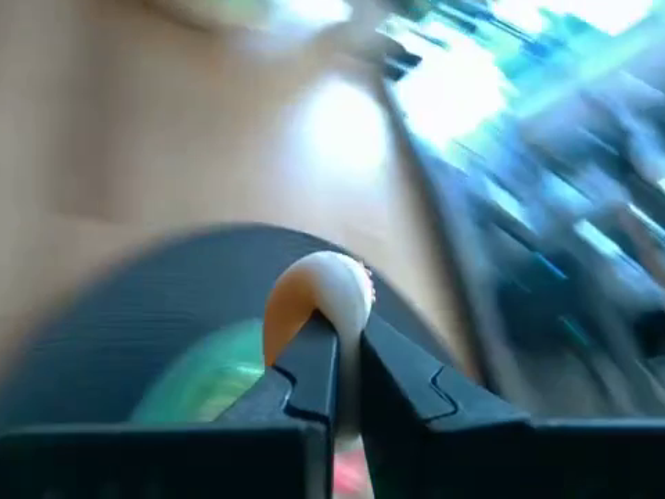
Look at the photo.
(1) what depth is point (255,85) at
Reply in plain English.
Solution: Close to 13.4 in.
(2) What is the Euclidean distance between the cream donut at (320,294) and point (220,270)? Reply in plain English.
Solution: Straight line: 6.0 in.
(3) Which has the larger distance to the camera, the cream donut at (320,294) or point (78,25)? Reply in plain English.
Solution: Point (78,25) is further.
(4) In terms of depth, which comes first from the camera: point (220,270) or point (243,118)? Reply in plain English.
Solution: It's point (220,270).
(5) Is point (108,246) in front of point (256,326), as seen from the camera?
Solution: Yes.
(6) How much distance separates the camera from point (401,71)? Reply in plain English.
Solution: 23.5 in or so.
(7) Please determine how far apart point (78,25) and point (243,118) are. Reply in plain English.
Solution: Roughly 4.4 in.
